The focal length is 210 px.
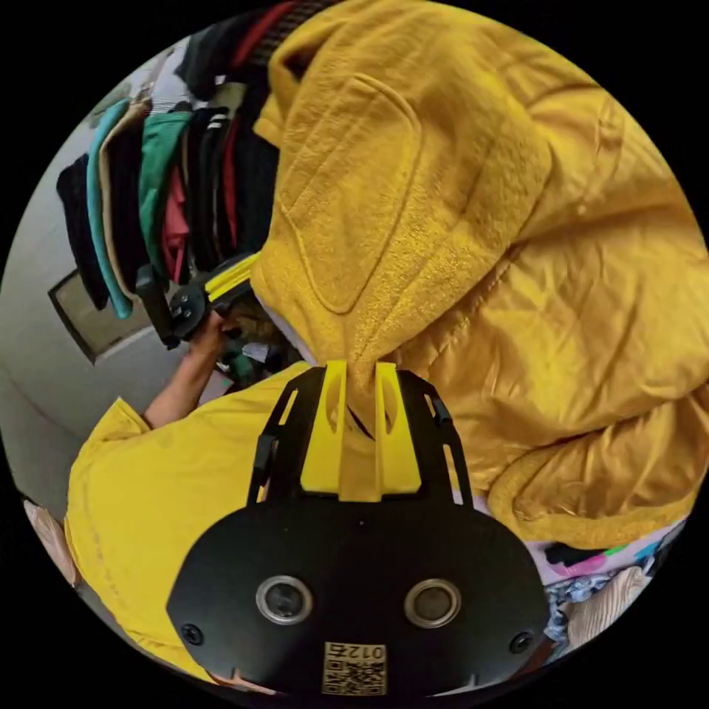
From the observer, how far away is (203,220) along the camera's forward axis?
0.320 metres
